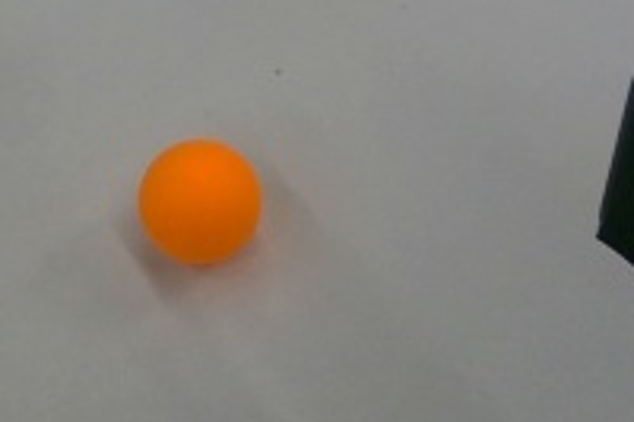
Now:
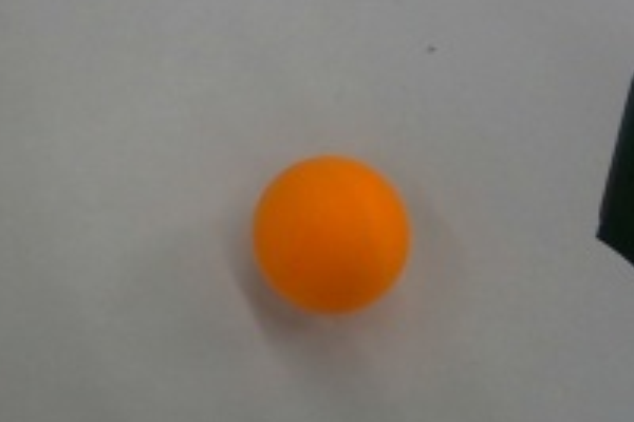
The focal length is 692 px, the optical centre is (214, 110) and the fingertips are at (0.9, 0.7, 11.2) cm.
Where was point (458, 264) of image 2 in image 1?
[313, 227]
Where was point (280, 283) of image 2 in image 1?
[163, 242]
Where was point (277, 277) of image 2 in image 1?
[159, 233]
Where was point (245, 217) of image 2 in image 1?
[132, 202]
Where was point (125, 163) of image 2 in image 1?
[33, 180]
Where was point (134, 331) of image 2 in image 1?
[49, 306]
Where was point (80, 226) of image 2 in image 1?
out of view
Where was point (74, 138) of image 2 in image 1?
out of view
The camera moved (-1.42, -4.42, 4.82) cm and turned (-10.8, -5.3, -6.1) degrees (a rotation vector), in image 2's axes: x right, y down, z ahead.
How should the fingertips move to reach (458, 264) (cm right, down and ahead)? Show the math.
Match in image 1: (313, 227)
Lens distortion: small
With the camera's turn undone = (313, 227) rotated by (10.8, 5.3, 6.1) degrees = (371, 110)
Disparity in y = 110 - 264 = -154 px
Pixels from centre = 110 - 110 = 0 px
Depth = (focal length * move down - pixels from centre * move ahead) / disparity = (692 * (-4.42) - 0 * 4.82) / (-154) = (-3058.64 - 0) / (-154) = -3058.64 / (-154) = 19.9 cm
Right of the camera = (x - centre x) * depth / focal length = (458 - 214) * 19.9 / 692 = 7.0 cm
Down from the camera = (y - centre y) * depth / focal length = (264 - 110) * 19.9 / 692 = 4.4 cm
From the fingertips = (right, down, depth) - fingertips = (7.0, 4.4, 19.9) - (0.9, 0.7, 11.2) = (6.1, 3.7, 8.7) cm
If I closed now, would that point be between the fingertips? no
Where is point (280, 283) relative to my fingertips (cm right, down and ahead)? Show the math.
Match in image 1: (163, 242)
Lens distortion: small
With the camera's turn undone = (163, 242) rotated by (10.8, 5.3, 6.1) degrees = (221, 107)
Disparity in y = 107 - 283 = -176 px
Pixels from centre = 107 - 110 = -3 px
Depth = (focal length * move down - pixels from centre * move ahead) / disparity = (692 * (-4.42) - (-3) * 4.82) / (-176) = (-3058.64 - (-14.46)) / (-176) = -3044.18 / (-176) = 17.3 cm
Right of the camera = (x - centre x) * depth / focal length = (280 - 214) * 17.3 / 692 = 1.6 cm
Down from the camera = (y - centre y) * depth / focal length = (283 - 110) * 17.3 / 692 = 4.3 cm
From the fingertips = (right, down, depth) - fingertips = (1.6, 4.3, 17.3) - (0.9, 0.7, 11.2) = (0.7, 3.6, 6.1) cm
If I closed now, would that point be between the fingertips? no
